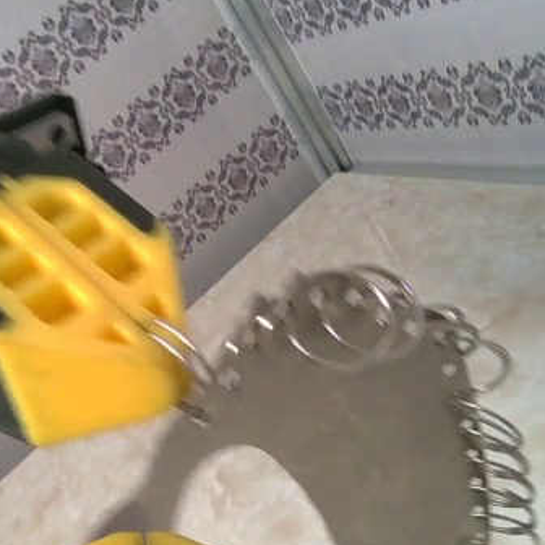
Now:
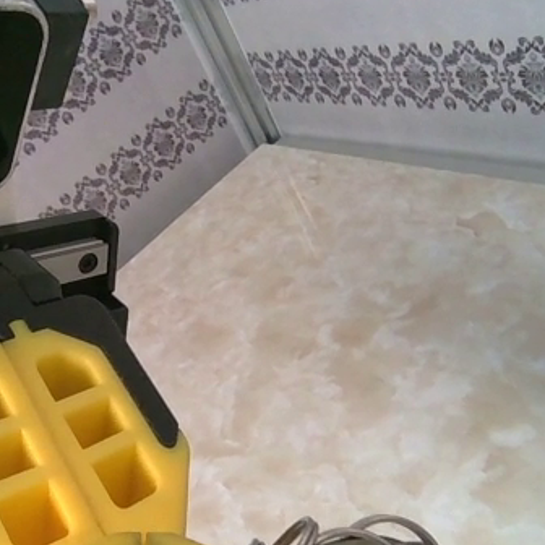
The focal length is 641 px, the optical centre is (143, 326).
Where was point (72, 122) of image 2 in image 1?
[148, 162]
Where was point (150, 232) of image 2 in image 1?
[226, 263]
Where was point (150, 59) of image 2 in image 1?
[221, 98]
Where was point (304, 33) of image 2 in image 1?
[371, 62]
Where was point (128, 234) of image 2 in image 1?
[206, 266]
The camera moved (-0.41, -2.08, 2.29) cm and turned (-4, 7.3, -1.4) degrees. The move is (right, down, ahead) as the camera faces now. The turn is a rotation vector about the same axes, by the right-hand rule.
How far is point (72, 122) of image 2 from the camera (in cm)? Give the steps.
Match in image 1: (148, 162)
Lens distortion: small
Corrected for the turn = (148, 162) rotated by (4, -7.3, 1.4) degrees = (70, 111)
Parallax in y = 111 - 122 = -11 px
Pixels from centre = 111 - 326 = -215 px
Depth = (focal length * move down - pixels from centre * move ahead) / parallax = (641 * (-2.08) - (-215) * 2.29) / (-11) = (-1333.28 - (-492.35)) / (-11) = -840.93 / (-11) = 76.4 cm
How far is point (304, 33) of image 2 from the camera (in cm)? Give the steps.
Match in image 1: (371, 62)
Lens distortion: small
Corrected for the turn = (371, 62) rotated by (4, -7.3, 1.4) degrees = (295, 24)
Parallax in x = 295 - 304 = -9 px, too small to triangulate
Depth by eye: about 69.5 cm
